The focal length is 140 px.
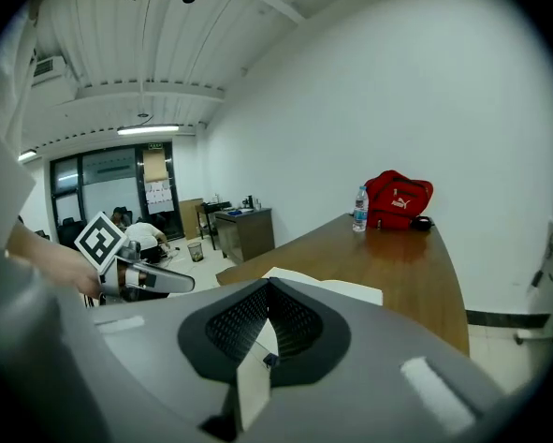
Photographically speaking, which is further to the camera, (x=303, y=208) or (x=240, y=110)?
(x=240, y=110)

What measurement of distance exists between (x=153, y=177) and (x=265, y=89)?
377.0 centimetres

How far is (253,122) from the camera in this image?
5.216 feet

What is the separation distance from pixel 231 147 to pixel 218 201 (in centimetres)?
135.9

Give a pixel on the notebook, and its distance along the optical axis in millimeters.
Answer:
(332, 286), 319 millimeters

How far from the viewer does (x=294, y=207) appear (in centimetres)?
142.7

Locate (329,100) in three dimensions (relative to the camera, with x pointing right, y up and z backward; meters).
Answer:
(0.423, 0.923, -0.846)

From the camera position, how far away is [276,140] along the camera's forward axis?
1.381 m

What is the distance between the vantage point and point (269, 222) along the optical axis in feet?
5.712

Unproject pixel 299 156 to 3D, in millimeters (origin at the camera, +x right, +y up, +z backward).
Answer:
(219, 593, -1220)

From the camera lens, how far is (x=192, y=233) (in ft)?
11.623

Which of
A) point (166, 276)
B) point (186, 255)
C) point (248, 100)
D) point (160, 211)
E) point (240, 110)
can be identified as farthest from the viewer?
point (160, 211)

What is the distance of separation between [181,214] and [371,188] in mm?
4052

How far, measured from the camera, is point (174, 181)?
337.5 cm

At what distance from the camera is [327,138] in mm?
971

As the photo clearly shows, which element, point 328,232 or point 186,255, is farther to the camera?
point 186,255

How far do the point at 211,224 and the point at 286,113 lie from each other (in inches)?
91.83

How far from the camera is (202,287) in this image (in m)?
1.487
